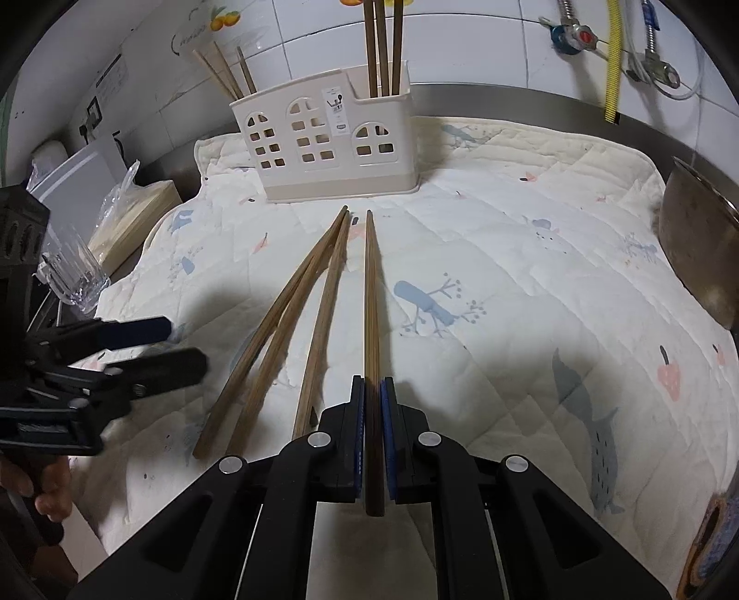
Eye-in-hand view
<question>Which of the quilted mat located at (531, 286) or the cream utensil holder located at (324, 153) is the shorter distance from the camera?</question>
<answer>the quilted mat</answer>
<question>What's the depth to point (283, 430)?</question>
<answer>~13 cm</answer>
<question>what depth is point (419, 225) at</question>
<answer>~23 cm</answer>
<question>Tell me the distance between the quilted mat located at (531, 286) and the cream utensil holder located at (324, 153).</question>
<answer>~23 cm</answer>
<question>Given 6 cm, is point (495, 350) nearer the camera than that?</question>
<answer>no</answer>
<question>Which is at a greater distance from the camera, point (437, 168) or point (569, 423)?</question>
<answer>point (437, 168)</answer>
<question>Need the farther of point (323, 546) and point (324, 217) from the camera.</question>
<answer>point (324, 217)</answer>
<question>how far between point (283, 430) and point (323, 546)</question>
<answer>~6 cm</answer>
